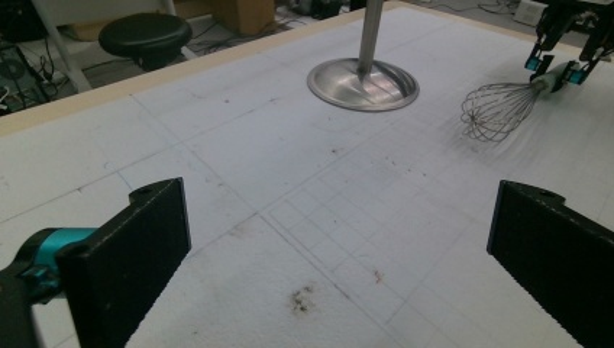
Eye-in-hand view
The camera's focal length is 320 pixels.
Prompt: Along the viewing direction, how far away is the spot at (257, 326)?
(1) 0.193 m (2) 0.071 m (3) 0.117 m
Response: 1

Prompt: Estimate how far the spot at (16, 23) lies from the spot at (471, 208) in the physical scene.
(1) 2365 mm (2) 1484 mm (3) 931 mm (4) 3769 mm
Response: 1

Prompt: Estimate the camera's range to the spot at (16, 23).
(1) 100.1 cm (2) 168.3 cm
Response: 2

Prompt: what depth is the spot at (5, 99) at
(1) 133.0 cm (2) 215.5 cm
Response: 1

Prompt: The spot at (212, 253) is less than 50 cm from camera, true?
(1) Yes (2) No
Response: 1

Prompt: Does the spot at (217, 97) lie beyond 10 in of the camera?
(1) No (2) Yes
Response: 2

